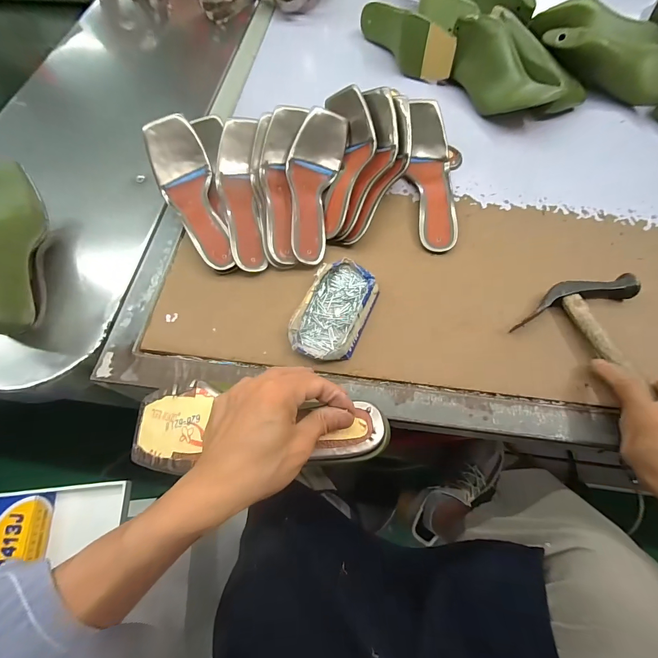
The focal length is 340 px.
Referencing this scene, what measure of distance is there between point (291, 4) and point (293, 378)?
0.85 meters

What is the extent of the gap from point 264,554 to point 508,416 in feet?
1.23

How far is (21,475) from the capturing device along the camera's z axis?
3.638 feet

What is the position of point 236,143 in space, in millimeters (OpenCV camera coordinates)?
(-135, -271, 493)

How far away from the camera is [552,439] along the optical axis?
34.6 centimetres

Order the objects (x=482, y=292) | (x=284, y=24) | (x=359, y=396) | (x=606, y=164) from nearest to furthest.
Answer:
(x=359, y=396), (x=482, y=292), (x=606, y=164), (x=284, y=24)

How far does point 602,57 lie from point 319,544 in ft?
2.83

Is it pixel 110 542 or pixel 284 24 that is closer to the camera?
pixel 110 542

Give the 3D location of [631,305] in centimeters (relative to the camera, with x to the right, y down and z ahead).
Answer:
(36.1, -2.9, 40.4)

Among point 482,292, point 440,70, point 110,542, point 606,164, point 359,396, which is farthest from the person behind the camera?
point 440,70

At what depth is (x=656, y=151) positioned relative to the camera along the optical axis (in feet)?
1.72

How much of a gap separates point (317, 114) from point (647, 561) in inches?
23.41

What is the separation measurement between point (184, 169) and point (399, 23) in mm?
463

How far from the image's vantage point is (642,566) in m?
0.26

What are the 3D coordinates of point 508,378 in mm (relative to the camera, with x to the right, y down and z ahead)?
(201, 55, 381)

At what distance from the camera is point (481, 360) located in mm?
388

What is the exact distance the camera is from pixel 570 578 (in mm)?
279

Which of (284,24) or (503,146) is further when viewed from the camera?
(284,24)

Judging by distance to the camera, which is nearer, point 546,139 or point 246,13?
point 546,139

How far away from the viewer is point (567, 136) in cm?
55.6

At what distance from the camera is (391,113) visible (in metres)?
0.48

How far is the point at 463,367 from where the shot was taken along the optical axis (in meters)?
0.39

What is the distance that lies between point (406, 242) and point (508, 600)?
0.40 metres
